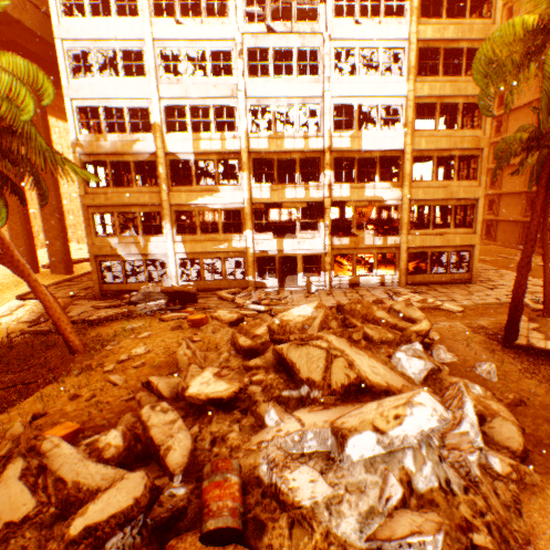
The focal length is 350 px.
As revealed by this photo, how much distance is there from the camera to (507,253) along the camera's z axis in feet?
113

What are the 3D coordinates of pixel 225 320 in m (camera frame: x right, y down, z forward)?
(-1.90, 1.82, 14.07)

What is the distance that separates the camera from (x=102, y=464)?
16.1 ft

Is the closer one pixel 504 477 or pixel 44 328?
pixel 504 477

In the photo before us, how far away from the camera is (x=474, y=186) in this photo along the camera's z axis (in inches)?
871

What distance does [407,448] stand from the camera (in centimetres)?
513

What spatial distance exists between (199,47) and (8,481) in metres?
22.8

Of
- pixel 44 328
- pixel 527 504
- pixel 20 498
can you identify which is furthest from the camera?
pixel 44 328

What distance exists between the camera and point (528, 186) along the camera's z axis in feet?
48.0

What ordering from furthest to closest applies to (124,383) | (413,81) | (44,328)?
(413,81) > (44,328) > (124,383)

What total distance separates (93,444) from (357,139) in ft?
69.2

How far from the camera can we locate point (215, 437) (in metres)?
6.20

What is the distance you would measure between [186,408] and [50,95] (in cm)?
1236

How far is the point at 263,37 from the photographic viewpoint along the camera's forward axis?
21.0 meters

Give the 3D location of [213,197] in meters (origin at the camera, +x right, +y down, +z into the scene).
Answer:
(-3.74, -4.75, 22.59)

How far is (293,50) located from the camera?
2114 cm

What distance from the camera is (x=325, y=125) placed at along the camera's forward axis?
70.4 ft

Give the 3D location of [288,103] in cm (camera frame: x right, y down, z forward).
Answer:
(89, -1016, 2159)

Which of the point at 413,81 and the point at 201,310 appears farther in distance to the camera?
the point at 413,81

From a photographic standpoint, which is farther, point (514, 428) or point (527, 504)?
point (514, 428)

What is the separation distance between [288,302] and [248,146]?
9939mm

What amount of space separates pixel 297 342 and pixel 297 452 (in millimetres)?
2492

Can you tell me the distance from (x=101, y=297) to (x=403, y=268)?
65.3 feet
